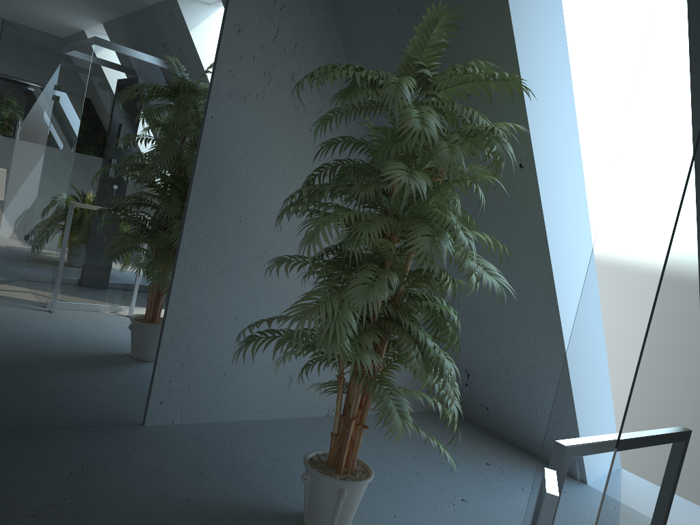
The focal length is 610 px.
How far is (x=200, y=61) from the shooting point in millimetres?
2810

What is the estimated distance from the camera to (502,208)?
9.60 ft

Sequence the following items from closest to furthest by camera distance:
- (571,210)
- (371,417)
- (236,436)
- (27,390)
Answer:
(27,390)
(571,210)
(236,436)
(371,417)

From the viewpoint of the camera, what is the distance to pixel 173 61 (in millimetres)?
2737

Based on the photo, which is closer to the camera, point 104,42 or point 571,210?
point 104,42

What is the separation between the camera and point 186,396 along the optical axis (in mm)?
3092

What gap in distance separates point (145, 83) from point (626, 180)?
2.47 meters

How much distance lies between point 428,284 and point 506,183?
638 millimetres

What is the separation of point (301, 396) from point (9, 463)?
1.57 metres

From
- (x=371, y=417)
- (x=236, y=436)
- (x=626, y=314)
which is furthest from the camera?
(x=371, y=417)

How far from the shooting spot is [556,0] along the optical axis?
8.23 ft

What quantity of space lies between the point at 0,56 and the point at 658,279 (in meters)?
2.52

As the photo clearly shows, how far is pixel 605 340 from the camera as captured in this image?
653 millimetres

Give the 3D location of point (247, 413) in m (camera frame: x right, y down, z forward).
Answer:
(-0.56, 0.83, 3.34)

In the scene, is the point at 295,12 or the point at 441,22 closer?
the point at 441,22

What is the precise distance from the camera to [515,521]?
2844 millimetres

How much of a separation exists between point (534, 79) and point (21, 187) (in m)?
2.16

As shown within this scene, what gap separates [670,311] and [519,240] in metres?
2.37

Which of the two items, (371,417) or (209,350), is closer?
(209,350)

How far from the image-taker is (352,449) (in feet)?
7.74

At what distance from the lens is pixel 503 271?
10.3 ft

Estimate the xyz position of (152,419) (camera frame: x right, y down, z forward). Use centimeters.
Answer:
(-98, 78, 300)

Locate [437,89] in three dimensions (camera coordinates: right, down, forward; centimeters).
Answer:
(33, -66, 230)
